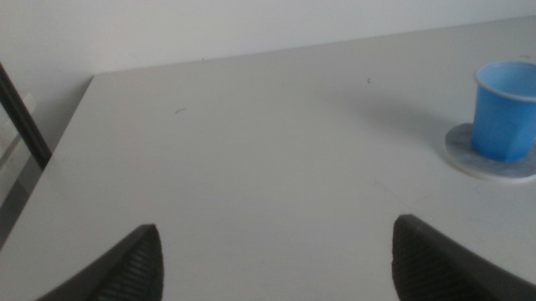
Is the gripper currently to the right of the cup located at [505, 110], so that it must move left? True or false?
false

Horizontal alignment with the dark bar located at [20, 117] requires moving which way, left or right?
left

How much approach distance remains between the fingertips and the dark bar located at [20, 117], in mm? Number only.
321

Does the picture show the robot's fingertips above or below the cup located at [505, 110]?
below

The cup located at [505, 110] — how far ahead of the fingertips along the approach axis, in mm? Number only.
221

